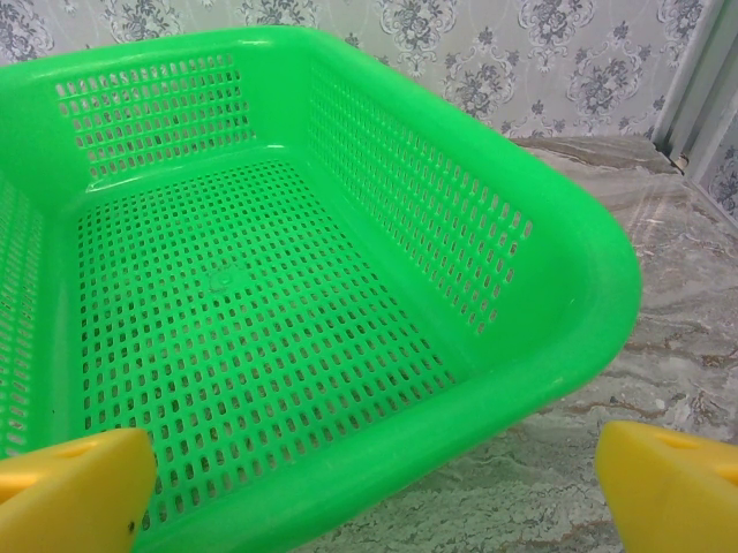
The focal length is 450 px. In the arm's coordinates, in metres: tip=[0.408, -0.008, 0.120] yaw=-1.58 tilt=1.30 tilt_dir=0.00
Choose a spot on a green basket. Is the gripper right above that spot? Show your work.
Green basket: pixel (278, 262)
Going straight down, the gripper lands at: (378, 484)
Offset right in the picture ≈ -0.063 m
Offset up in the picture ≈ 0.177 m
Picture right, in the arm's axes = (cos(yaw), sin(yaw)) = (cos(-1.58), sin(-1.58)) = (-0.009, -1.000)
Picture up, in the arm's axes = (-sin(yaw), cos(yaw)) = (1.000, -0.009)
Move = offset right × picture right + offset up × picture up = -0.063 × (-0.009, -1.000) + 0.177 × (1.000, -0.009) = (0.178, 0.061) m
Target = tip + move = (0.408, -0.008) + (0.178, 0.061) = (0.586, 0.053) m
Distance to move = √(0.178² + 0.061²) = 0.188 m
Lined up (within 0.02 m)? 0.188 ≥ 0.02, so no
